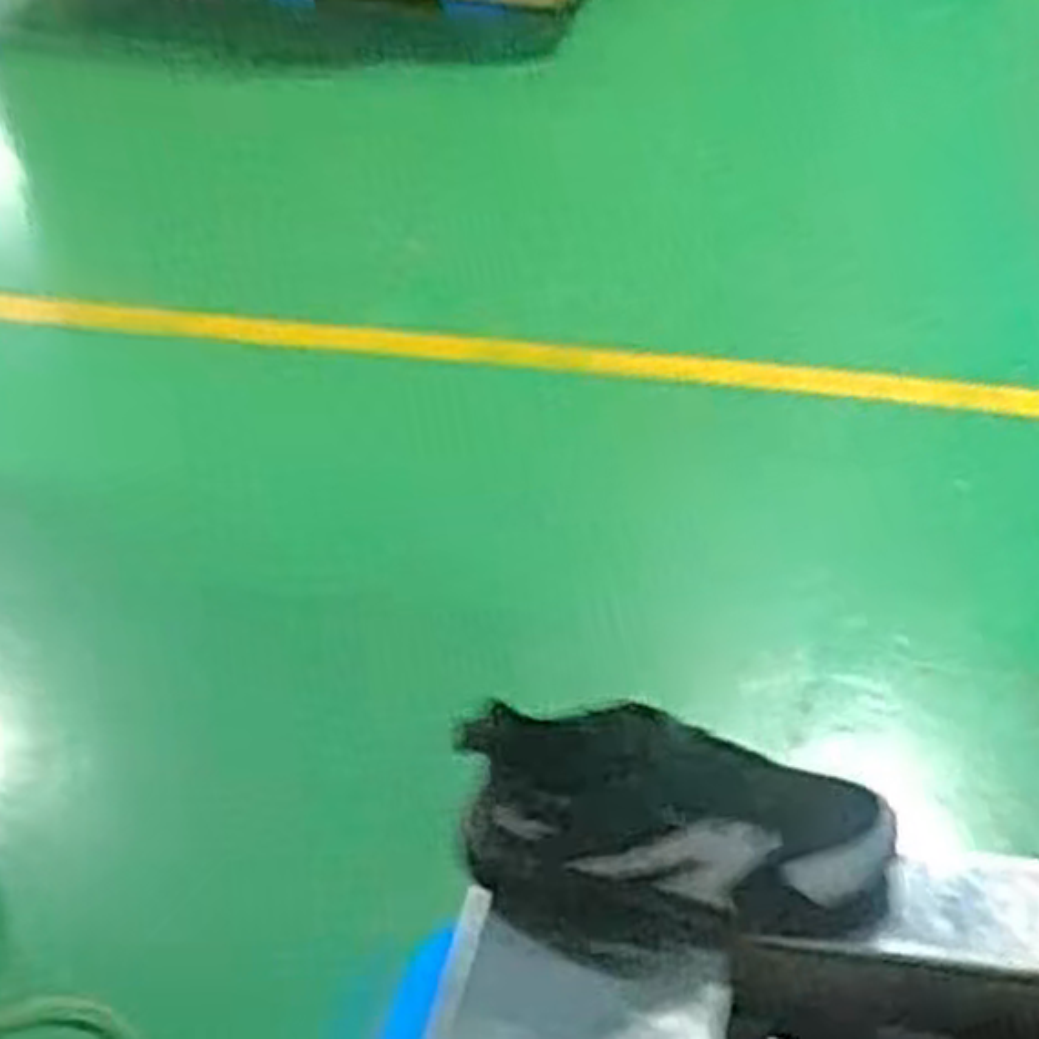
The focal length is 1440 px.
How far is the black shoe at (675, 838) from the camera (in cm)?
86.4
